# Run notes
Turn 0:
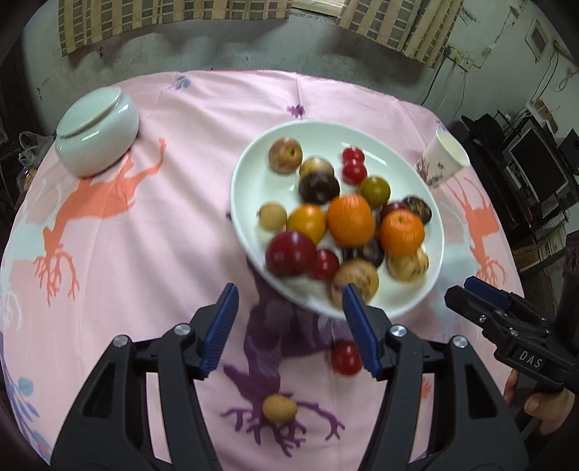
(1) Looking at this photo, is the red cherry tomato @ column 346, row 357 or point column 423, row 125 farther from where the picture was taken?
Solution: Point column 423, row 125.
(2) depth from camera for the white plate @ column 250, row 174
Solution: 232 mm.
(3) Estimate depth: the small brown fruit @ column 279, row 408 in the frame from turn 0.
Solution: 134 mm.
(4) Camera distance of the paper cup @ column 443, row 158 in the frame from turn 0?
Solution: 248 mm.
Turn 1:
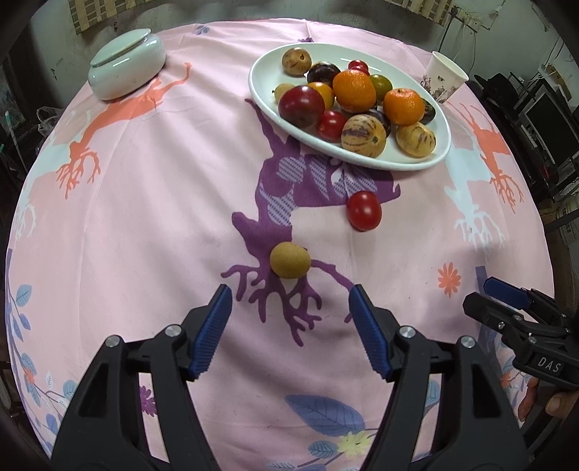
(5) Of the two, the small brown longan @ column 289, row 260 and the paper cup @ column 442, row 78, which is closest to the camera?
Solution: The small brown longan.
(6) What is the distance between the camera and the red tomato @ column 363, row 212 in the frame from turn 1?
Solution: 164 mm.
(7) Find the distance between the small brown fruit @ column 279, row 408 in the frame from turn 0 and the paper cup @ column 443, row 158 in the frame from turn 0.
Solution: 350 mm.
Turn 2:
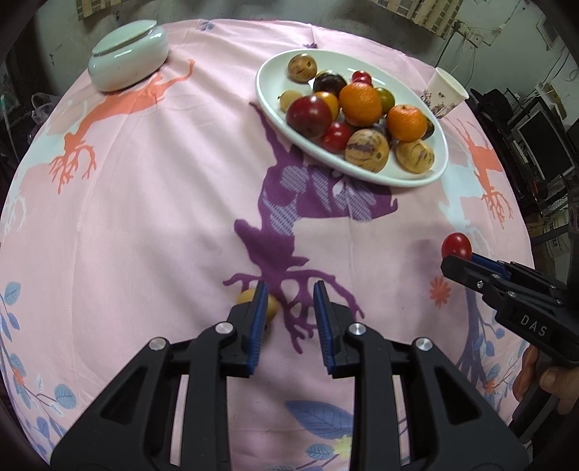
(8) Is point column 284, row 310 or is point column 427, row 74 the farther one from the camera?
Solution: Point column 427, row 74.
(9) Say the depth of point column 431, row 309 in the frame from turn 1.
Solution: 162 mm.
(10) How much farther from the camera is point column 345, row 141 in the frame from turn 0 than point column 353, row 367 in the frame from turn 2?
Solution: 225 mm.
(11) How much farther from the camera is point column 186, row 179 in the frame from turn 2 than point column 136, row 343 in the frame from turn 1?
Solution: 111 mm.
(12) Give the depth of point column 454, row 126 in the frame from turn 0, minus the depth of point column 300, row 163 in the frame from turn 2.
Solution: 765 mm.
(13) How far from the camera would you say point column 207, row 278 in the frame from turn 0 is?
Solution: 189 mm.
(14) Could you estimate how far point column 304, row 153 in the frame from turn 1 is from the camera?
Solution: 203 mm.
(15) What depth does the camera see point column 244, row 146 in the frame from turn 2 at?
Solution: 200 mm.
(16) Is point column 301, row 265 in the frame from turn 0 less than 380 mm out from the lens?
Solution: Yes.
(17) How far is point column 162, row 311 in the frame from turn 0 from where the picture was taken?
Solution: 166 mm.
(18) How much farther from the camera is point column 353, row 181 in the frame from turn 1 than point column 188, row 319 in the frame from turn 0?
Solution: 31 mm.
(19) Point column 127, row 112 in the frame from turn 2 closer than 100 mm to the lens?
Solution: No.
